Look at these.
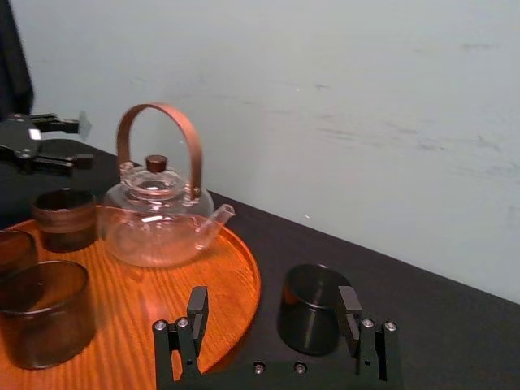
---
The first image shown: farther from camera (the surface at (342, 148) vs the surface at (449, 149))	surface at (342, 148)
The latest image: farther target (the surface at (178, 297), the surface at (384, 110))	surface at (384, 110)
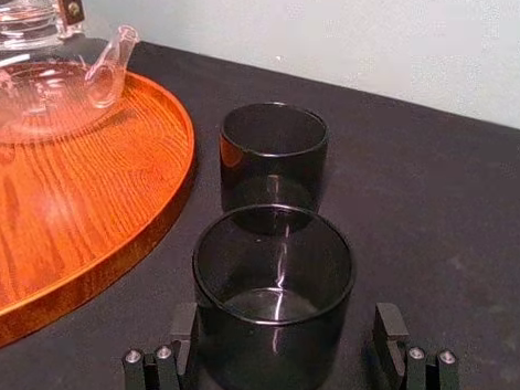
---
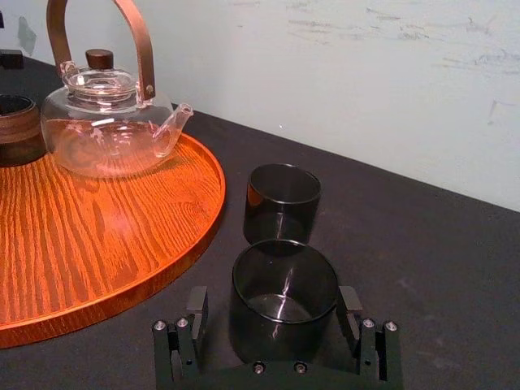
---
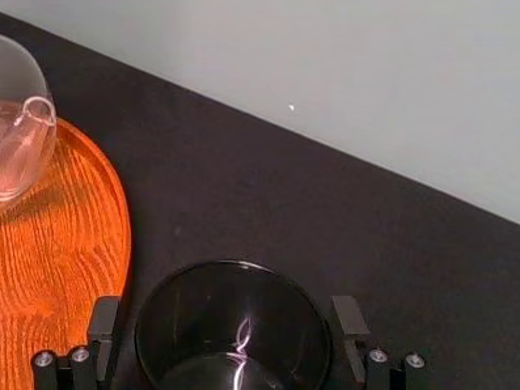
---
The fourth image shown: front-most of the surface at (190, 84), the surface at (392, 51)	surface at (392, 51)
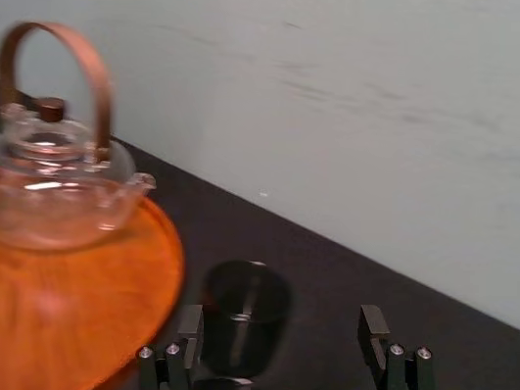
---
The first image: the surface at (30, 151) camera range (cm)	36.7
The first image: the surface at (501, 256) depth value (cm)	41.7
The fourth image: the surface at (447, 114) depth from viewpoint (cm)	33.8
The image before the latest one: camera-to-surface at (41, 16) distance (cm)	51.4
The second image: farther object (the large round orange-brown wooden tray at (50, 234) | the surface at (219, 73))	surface at (219, 73)
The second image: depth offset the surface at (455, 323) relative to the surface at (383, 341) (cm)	5.7
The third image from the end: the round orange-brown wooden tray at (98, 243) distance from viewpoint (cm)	27.7
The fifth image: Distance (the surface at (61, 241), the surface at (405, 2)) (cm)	39.5
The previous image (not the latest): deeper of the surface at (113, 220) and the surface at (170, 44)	surface at (170, 44)
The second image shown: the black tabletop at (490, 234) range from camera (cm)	27.5
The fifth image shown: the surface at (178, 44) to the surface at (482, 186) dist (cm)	41.1
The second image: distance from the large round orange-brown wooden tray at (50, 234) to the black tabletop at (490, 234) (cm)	27.5
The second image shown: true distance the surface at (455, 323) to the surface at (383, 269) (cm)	4.8
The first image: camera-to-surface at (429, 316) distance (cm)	36.6
